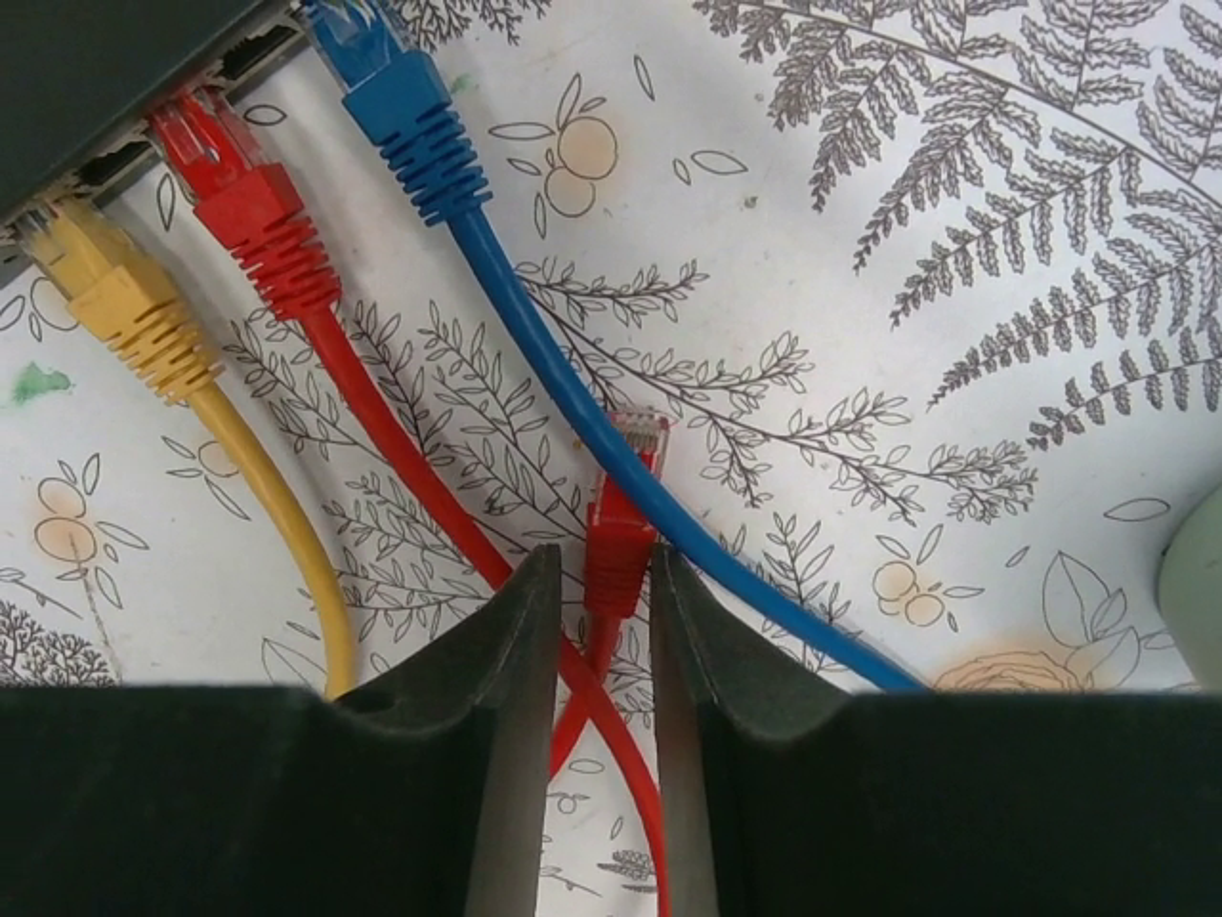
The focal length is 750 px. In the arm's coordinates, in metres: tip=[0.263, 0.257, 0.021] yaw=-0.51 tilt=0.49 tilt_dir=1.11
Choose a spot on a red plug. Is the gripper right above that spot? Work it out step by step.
Red plug: at (243, 195)
Spot straight below the gripper: (604, 563)
Gap right in the picture ≈ -0.054 m
Gap up in the picture ≈ 0.070 m
Picture right, in the arm's axes = (cos(yaw), sin(yaw)) = (cos(-0.51), sin(-0.51)) = (0.873, -0.488)
Picture up, in the arm's axes = (-sin(yaw), cos(yaw)) = (0.488, 0.873)
Move = gap right × picture right + gap up × picture up = -0.054 × (0.873, -0.488) + 0.070 × (0.488, 0.873) = (-0.013, 0.087) m
Goal = tip + move = (0.263, 0.257) + (-0.013, 0.087) = (0.250, 0.344) m
Length of the move = √((-0.013)² + 0.087²) = 0.088 m
Lined up (within 0.02 m)? 0.088 ≥ 0.02, so no
